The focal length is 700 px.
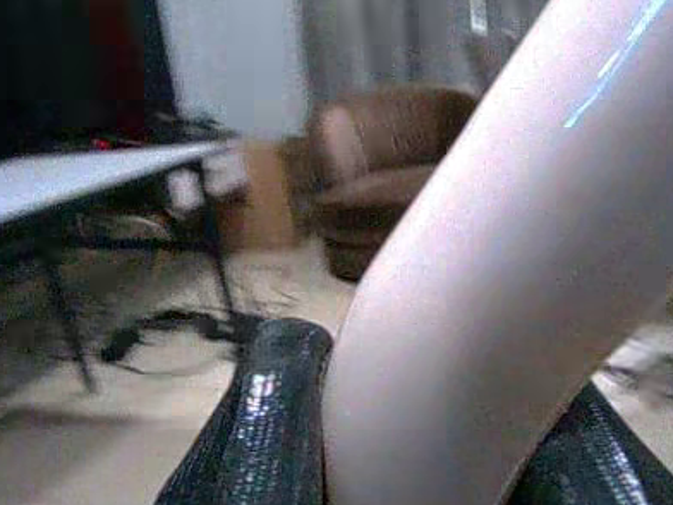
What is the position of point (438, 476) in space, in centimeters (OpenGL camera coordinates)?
(0.9, -2.0, -6.3)

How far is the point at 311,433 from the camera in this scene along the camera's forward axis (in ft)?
0.210

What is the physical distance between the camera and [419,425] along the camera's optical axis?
0.062 metres

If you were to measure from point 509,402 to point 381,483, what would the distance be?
1.4cm

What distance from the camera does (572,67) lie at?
0.196 ft

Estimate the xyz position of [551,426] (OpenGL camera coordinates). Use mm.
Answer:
(20, -16, -63)

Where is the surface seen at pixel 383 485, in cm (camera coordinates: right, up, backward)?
(0.4, -2.2, -6.4)

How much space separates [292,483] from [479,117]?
37 millimetres

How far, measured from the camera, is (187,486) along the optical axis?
0.059 metres

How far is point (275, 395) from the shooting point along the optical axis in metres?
0.066

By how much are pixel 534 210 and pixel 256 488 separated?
3.3cm

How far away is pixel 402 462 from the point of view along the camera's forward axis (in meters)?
0.063

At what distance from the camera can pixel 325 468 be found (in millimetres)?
67

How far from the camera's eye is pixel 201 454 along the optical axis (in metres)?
0.062

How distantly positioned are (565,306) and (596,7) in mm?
26

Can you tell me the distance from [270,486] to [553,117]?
0.039 meters

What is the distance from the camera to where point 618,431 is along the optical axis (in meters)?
0.063
